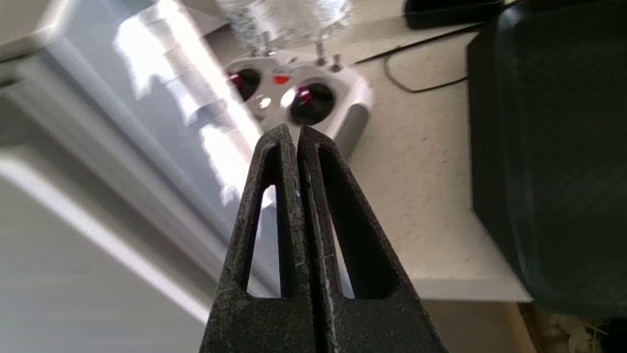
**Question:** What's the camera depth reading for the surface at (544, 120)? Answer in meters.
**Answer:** about 0.445 m

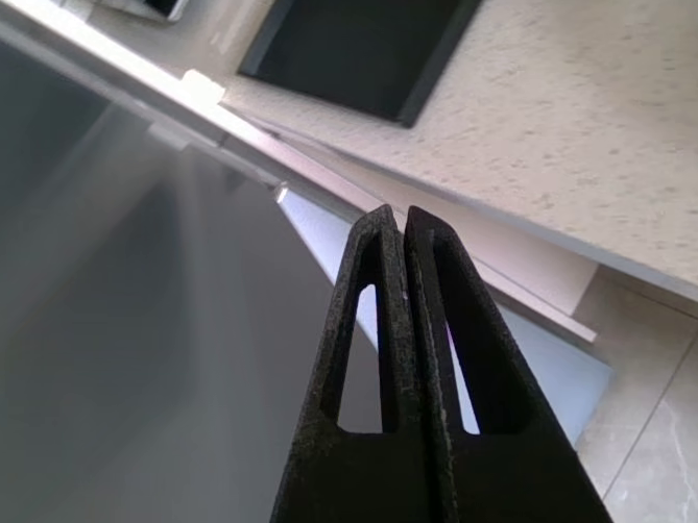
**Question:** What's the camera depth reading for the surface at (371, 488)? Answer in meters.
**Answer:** about 0.076 m

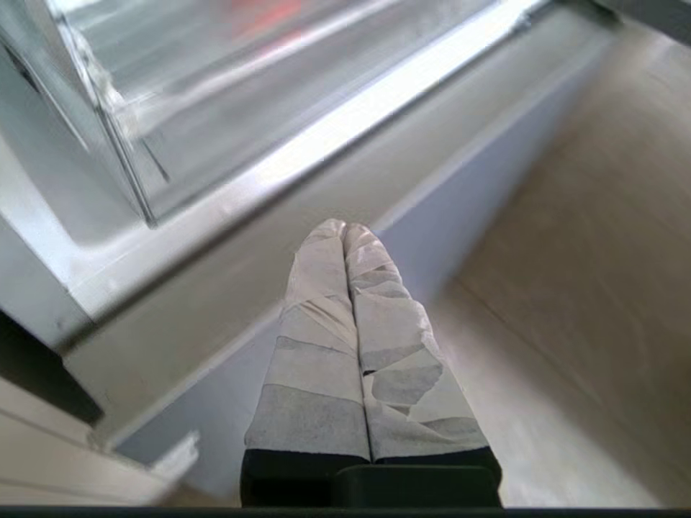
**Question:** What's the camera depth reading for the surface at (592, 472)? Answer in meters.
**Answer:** about 1.053 m

